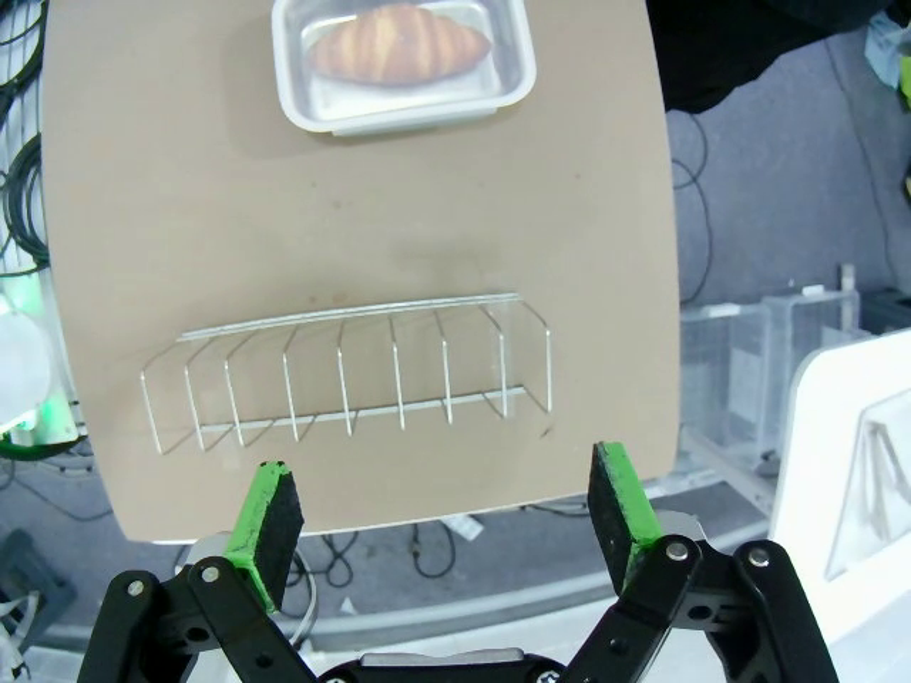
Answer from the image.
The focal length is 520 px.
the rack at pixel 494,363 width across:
112 millimetres
